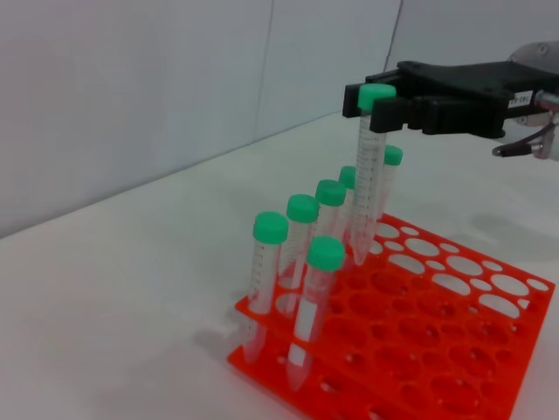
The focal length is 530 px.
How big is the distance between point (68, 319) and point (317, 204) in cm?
19.7

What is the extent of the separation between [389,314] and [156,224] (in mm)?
248

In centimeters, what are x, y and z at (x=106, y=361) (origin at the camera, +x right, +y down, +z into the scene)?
(-11.0, 9.8, 35.3)

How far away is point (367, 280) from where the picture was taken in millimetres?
388

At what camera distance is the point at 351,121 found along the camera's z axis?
87.6 centimetres

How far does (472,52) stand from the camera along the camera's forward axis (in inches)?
35.04

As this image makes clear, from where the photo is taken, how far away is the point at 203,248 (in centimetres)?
48.7

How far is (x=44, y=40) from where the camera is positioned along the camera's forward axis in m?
0.413

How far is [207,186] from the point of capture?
0.592 m

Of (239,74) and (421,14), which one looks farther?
(421,14)

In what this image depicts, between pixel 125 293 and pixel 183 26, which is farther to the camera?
pixel 183 26

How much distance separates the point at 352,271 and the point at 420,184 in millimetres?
338

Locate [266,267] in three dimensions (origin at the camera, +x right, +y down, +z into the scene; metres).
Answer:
(-0.004, 0.033, 0.320)

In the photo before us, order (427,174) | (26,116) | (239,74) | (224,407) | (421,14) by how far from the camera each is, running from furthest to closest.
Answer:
(421,14) → (427,174) → (239,74) → (26,116) → (224,407)

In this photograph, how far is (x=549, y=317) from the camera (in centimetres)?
48.0

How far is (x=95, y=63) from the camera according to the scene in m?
0.459

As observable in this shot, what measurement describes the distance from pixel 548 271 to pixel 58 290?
468 mm

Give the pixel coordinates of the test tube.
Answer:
[369, 174]
